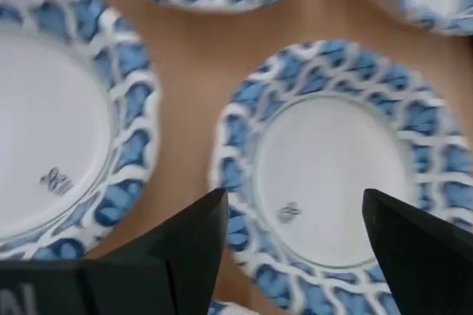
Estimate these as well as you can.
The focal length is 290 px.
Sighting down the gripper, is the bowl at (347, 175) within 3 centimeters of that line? no
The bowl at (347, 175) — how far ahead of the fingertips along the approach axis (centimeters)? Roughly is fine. 11
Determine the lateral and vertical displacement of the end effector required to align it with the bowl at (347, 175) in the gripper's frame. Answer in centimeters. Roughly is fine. 6 to the right, 4 down
